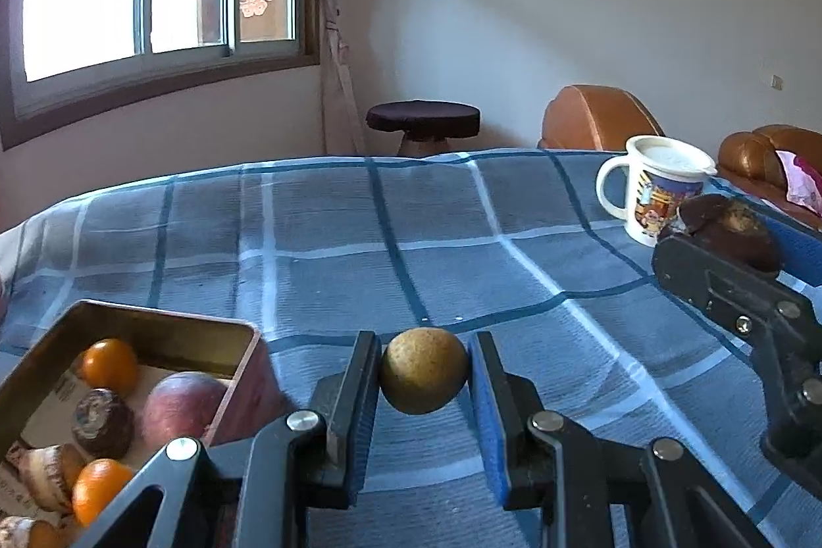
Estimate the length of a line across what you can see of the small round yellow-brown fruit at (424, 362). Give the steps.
Real size ≈ 2.5 cm
Endpoints: (424, 327), (424, 414)
Size in pixels = 414 - 327 = 87 px
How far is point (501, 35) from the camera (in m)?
2.20
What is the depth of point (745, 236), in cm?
9.6
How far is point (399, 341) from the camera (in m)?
0.11
